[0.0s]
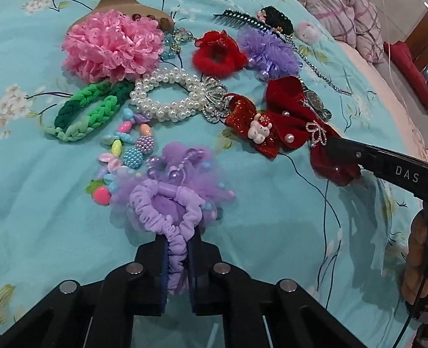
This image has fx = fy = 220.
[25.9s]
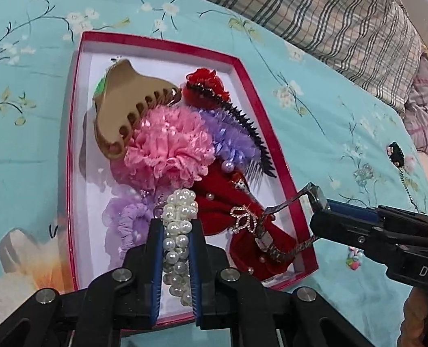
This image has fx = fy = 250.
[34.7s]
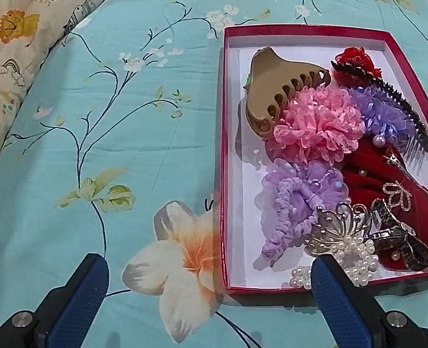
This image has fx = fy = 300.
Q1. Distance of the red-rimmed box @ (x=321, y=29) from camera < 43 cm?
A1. yes

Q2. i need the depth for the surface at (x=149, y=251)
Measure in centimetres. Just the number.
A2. 21.8

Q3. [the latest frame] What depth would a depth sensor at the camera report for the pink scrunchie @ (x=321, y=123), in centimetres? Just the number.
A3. 22.9

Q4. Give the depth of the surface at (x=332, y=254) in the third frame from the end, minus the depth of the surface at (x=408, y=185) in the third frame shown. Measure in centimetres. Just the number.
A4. -6.9

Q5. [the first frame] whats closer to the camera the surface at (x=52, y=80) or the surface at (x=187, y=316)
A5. surface at (x=187, y=316)

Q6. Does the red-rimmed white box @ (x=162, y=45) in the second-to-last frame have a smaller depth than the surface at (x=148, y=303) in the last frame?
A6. no

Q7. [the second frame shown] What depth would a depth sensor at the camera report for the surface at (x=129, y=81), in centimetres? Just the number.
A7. 19.2

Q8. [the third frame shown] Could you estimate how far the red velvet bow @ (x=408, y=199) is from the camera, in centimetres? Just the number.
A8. 20.2

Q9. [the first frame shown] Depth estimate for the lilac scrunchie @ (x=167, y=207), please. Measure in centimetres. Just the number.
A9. 11.2

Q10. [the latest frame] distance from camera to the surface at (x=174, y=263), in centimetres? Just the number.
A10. 21.2

